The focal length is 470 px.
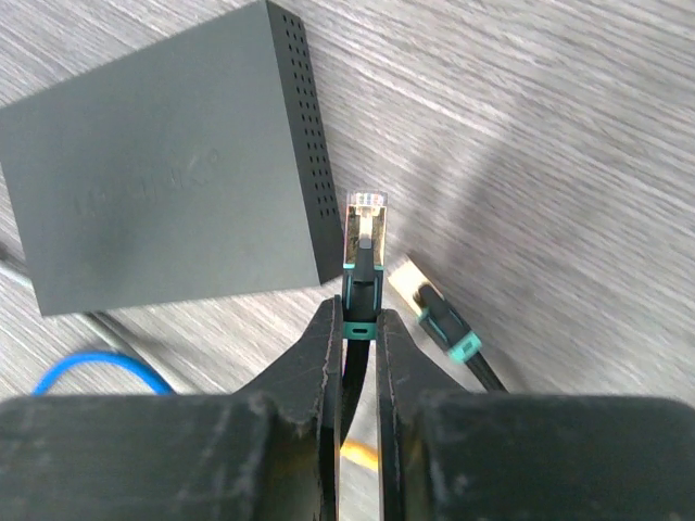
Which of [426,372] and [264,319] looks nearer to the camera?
[426,372]

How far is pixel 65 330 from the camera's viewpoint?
27.2cm

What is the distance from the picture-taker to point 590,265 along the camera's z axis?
5.97 inches

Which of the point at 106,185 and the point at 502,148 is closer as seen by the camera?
the point at 502,148

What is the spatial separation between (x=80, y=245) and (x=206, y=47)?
0.108 m

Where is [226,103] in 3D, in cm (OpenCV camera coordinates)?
(-4.3, -5.6, 17.1)

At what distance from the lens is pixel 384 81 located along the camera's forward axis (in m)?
0.170

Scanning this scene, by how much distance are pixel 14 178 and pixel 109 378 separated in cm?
11.2

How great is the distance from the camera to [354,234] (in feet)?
0.446

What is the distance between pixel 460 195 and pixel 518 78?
0.140 feet

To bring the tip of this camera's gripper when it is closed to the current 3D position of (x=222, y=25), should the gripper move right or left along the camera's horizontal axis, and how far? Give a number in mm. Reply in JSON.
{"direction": "left", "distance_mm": 49}

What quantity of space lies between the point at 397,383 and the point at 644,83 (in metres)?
0.123

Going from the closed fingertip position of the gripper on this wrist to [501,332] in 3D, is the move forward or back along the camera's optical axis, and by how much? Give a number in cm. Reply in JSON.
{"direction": "forward", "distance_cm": 1.9}

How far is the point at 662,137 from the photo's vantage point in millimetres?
137

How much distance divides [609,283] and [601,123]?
0.170 feet

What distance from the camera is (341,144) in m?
0.182

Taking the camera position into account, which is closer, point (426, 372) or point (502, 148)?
point (426, 372)

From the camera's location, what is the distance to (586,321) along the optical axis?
155 millimetres

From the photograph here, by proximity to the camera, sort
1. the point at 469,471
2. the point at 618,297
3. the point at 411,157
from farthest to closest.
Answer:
the point at 411,157, the point at 618,297, the point at 469,471

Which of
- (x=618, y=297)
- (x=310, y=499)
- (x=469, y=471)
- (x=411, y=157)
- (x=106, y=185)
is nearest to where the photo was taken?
(x=469, y=471)

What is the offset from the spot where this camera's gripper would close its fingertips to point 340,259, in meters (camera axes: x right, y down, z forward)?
(-0.007, -0.018, 0.035)

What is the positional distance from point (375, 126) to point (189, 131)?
70mm

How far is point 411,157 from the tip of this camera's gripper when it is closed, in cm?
6.2

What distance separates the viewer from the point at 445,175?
6.56 inches

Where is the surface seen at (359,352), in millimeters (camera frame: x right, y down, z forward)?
(4, 27, 137)

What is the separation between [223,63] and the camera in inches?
6.67

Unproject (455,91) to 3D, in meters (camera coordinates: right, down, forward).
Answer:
(0.038, -0.058, 0.160)
